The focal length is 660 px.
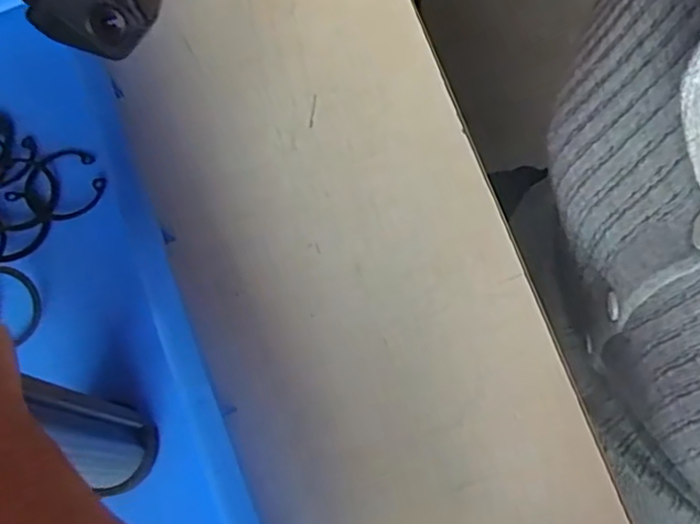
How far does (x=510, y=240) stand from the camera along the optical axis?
0.289 metres

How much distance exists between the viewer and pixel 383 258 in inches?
11.50

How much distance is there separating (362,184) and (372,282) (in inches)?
1.85

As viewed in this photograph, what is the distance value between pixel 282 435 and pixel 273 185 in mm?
112

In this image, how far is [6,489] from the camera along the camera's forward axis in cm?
10.5

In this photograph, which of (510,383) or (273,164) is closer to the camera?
(510,383)

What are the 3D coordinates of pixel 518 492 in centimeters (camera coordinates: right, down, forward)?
(6.6, 9.0, 25.7)

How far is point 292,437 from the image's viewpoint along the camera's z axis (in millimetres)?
263

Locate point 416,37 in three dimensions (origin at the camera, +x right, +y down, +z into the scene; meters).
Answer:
(0.033, -0.112, 0.328)

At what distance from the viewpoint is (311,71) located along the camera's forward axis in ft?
1.064

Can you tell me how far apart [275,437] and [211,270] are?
0.254 feet

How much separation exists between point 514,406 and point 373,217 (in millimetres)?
102

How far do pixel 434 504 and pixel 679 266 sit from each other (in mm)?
127

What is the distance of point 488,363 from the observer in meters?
0.275

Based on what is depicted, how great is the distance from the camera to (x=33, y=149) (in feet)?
1.014

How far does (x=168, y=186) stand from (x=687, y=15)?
213mm

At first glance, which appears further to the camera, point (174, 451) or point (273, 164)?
point (273, 164)

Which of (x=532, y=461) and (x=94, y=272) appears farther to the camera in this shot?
(x=94, y=272)

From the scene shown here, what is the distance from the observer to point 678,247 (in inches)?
8.48

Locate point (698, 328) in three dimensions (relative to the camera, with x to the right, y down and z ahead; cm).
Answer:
(11.4, 2.2, 21.6)

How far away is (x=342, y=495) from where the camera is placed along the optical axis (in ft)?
0.845
